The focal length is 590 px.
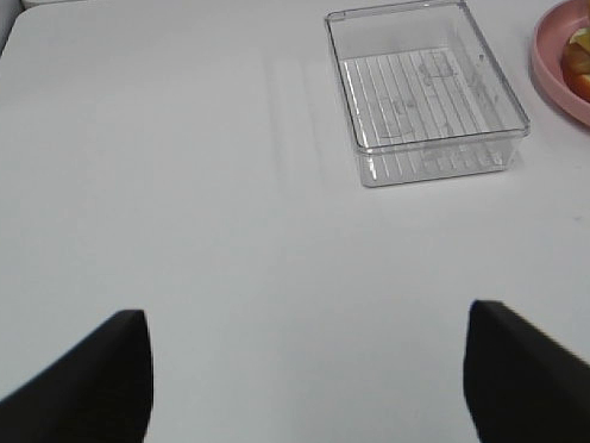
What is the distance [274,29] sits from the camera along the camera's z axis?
621 mm

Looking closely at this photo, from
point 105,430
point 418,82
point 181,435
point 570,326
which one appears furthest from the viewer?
point 418,82

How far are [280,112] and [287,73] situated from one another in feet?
0.190

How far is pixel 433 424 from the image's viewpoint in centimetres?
35.5

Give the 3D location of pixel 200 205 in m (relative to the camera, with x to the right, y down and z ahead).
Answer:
(-0.076, -0.013, 0.474)

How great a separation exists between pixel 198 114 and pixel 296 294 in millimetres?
216

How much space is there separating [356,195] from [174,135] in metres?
0.177

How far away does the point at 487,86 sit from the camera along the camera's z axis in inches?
19.84

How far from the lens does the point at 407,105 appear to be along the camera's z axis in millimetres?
533

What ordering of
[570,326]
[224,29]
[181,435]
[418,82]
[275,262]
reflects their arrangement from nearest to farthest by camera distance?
[181,435]
[570,326]
[275,262]
[418,82]
[224,29]

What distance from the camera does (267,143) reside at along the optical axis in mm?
513

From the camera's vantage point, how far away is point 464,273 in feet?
1.375

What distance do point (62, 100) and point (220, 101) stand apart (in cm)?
15.4

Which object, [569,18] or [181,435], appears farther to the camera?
[569,18]

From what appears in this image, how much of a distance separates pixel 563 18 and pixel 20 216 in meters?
0.530

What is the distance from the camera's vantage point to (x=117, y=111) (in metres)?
0.552

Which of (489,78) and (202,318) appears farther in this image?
(489,78)

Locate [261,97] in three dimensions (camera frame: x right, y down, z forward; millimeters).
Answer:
(-32, -118, 553)

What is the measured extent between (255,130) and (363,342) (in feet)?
0.738

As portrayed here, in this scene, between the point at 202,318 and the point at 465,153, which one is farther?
the point at 465,153

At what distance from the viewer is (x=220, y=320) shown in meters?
0.407

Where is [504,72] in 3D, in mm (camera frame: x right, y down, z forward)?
(200, -142, 553)

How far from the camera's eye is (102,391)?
0.315ft
